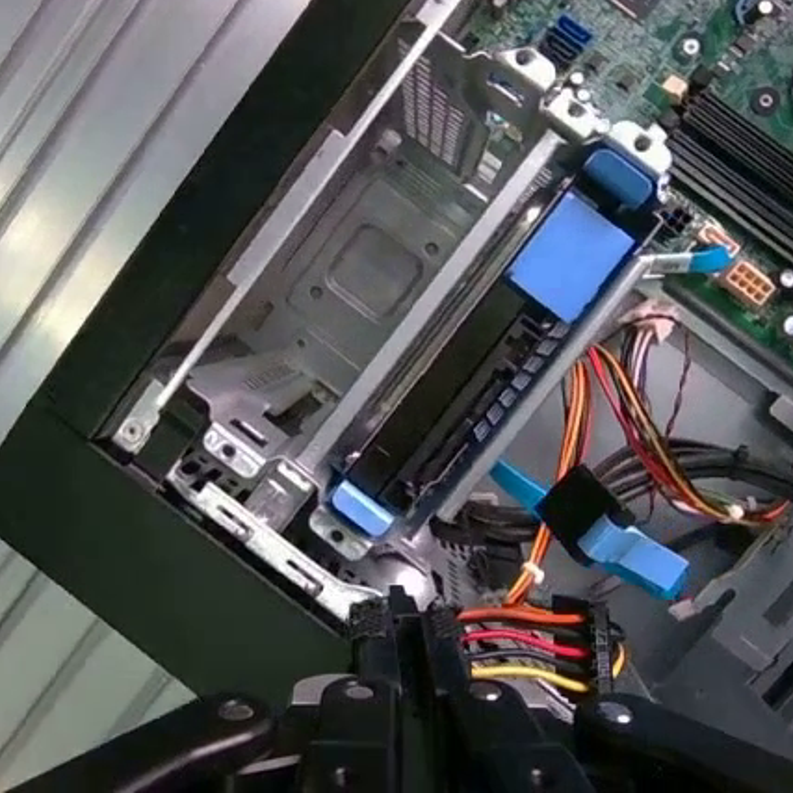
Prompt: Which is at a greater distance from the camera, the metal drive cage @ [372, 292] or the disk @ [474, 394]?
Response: metal drive cage

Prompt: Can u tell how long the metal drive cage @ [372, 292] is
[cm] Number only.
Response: 14.0

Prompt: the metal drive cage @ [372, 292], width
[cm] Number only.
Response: 8.7

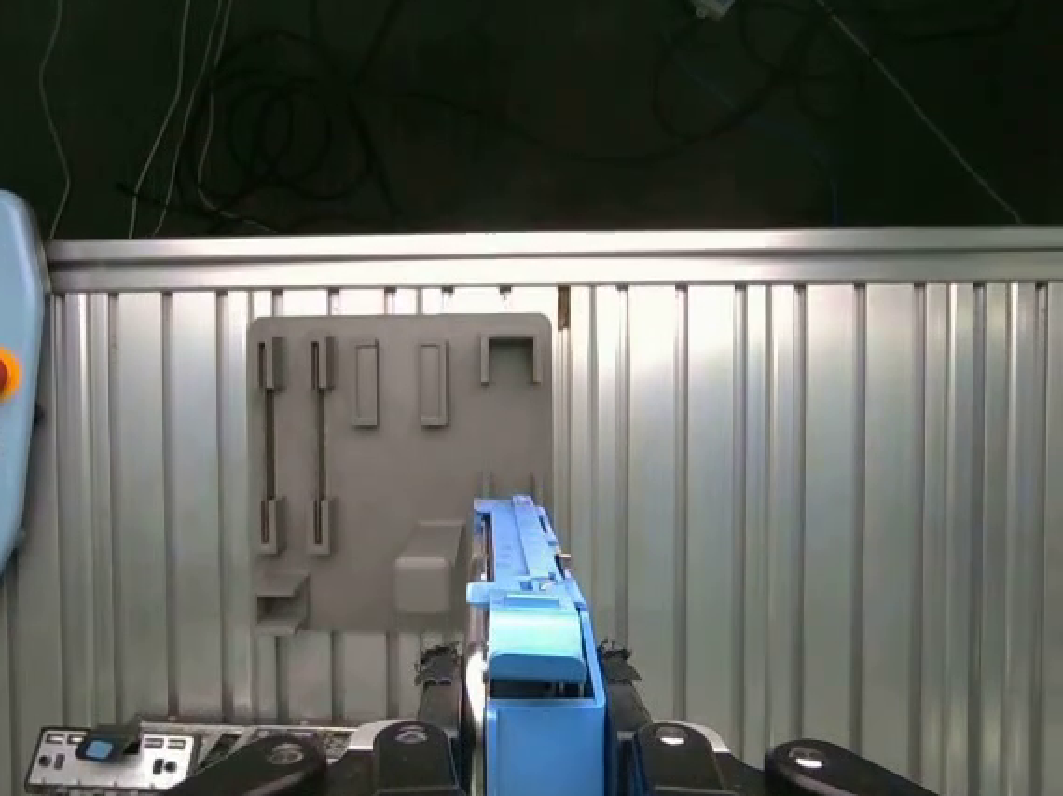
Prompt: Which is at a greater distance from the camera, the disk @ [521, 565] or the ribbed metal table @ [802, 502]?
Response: ribbed metal table

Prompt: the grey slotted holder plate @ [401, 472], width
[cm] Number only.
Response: 20.5

